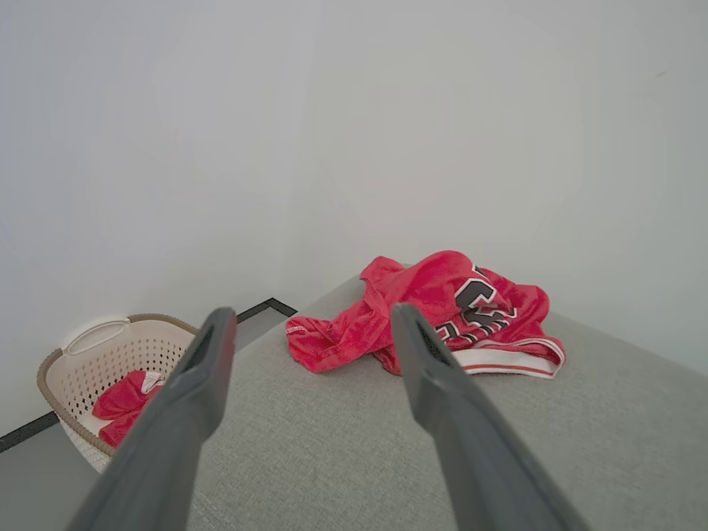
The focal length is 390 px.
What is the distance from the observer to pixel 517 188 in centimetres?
68.7

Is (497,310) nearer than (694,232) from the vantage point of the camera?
Yes

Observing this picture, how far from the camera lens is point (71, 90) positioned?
0.444 meters

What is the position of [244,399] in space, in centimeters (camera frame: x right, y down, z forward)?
(-9.2, 11.4, 32.3)

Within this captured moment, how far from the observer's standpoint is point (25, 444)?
54.8 cm

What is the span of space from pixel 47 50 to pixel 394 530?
59.0 centimetres

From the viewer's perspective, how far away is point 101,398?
652 millimetres

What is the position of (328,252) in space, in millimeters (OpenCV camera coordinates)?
(-63, -29, 935)

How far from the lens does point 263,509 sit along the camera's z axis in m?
0.251

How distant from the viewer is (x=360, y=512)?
0.857ft

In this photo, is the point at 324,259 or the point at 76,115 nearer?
the point at 76,115

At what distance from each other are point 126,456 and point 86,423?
2.389ft

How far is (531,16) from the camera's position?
60.2cm

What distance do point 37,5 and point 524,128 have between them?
0.684 m

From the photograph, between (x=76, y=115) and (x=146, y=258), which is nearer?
(x=76, y=115)

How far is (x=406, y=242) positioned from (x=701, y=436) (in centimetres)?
53.8

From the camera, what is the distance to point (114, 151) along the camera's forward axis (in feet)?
1.719

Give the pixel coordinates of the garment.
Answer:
[436, 313]
